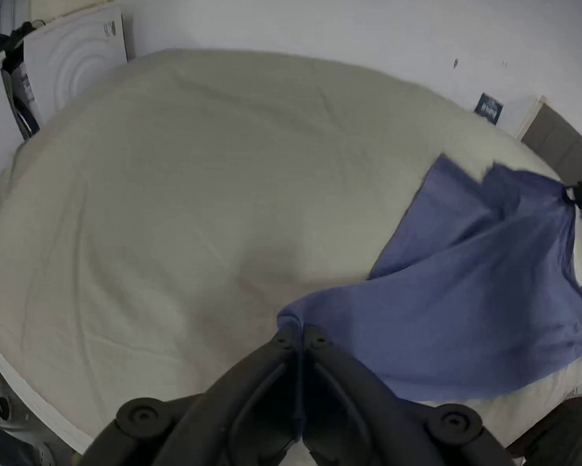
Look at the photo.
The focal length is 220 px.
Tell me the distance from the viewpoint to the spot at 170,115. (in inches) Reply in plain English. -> The camera is separated from the spot at 170,115 by 12.4 in.
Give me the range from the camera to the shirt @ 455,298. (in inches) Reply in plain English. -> The shirt @ 455,298 has a depth from the camera of 6.7 in.
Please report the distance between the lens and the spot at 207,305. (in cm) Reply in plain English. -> The estimated depth of the spot at 207,305 from the camera is 16.3 cm.
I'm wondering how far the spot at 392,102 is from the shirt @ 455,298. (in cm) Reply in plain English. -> The distance separating the shirt @ 455,298 and the spot at 392,102 is roughly 51.8 cm.
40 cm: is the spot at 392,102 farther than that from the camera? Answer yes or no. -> yes
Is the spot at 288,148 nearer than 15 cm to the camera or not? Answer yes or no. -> no
